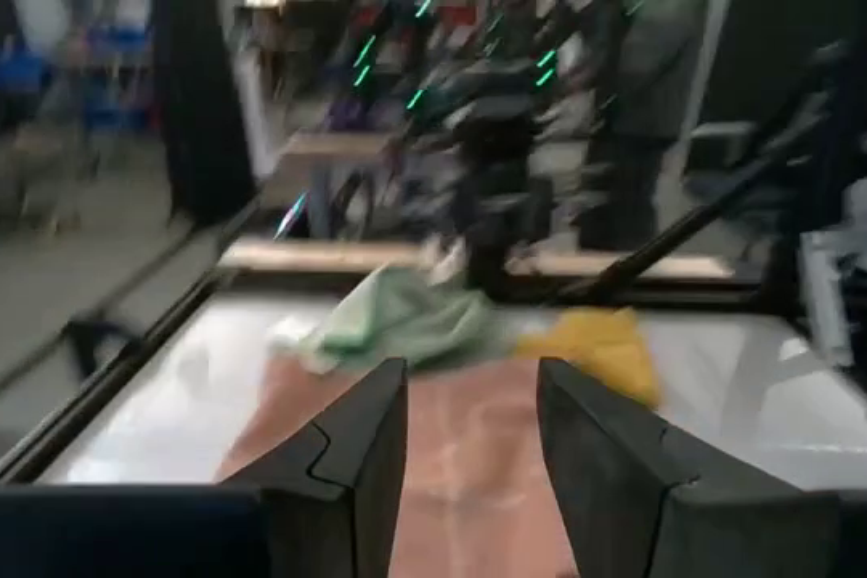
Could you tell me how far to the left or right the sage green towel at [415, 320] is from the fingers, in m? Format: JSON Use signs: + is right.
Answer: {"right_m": -0.028}
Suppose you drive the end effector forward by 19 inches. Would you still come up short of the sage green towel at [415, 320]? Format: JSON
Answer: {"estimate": false}
